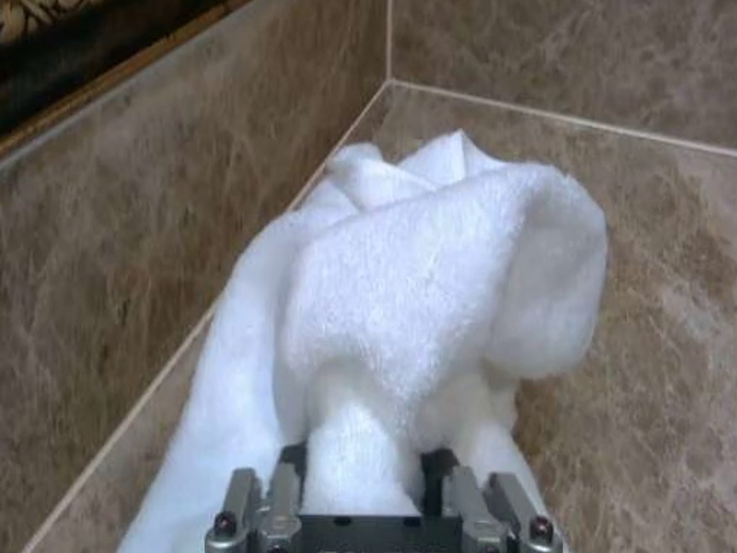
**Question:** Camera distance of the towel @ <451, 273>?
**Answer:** about 17.5 cm

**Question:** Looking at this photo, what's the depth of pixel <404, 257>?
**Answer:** about 17.9 cm

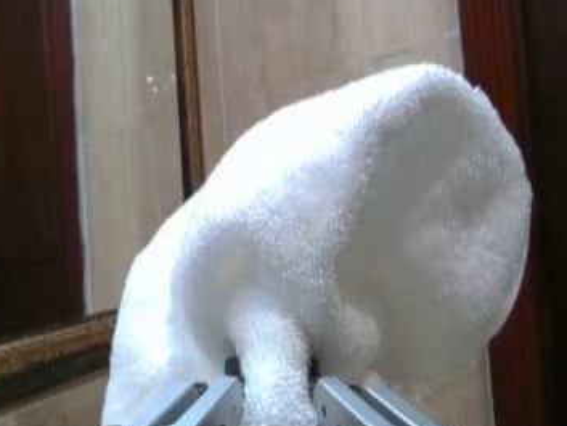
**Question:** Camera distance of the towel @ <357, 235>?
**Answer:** about 19.9 cm

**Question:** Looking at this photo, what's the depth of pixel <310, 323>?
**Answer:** about 19.5 cm

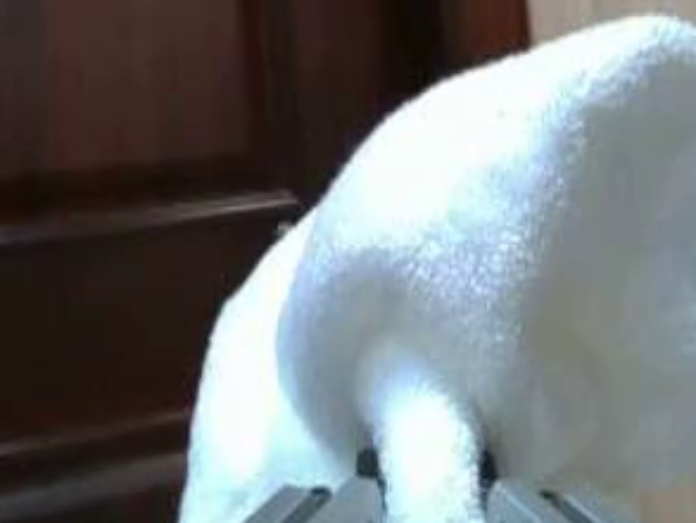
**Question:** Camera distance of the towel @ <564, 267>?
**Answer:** about 18.3 cm

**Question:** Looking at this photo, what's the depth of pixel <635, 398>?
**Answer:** about 20.1 cm

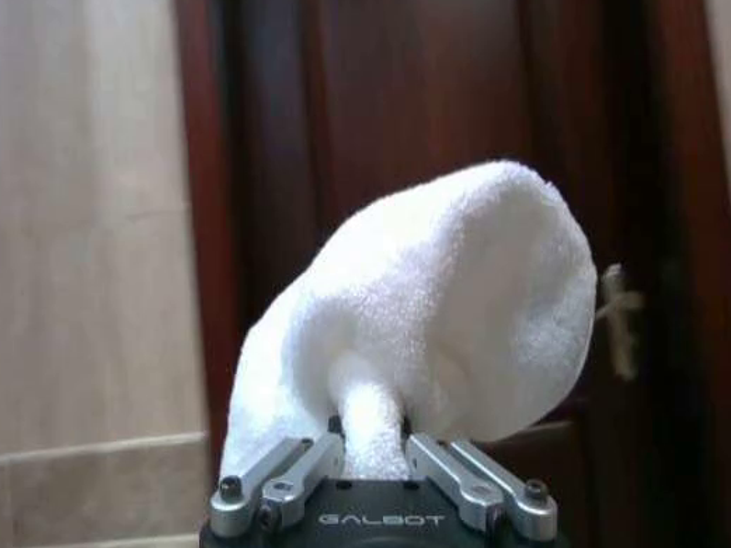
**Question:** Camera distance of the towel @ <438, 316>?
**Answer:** about 18.7 cm

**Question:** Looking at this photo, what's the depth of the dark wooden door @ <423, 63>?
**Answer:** about 84.6 cm

